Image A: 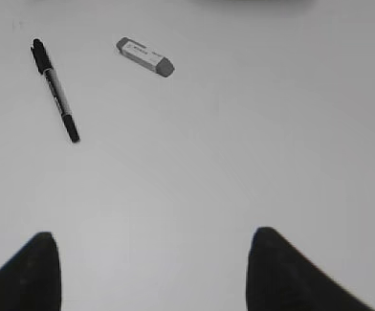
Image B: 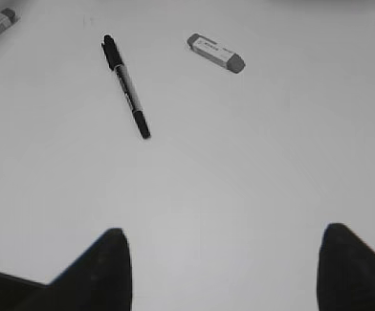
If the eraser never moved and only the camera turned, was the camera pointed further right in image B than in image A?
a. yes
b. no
b. no
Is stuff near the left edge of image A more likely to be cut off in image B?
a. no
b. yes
a. no
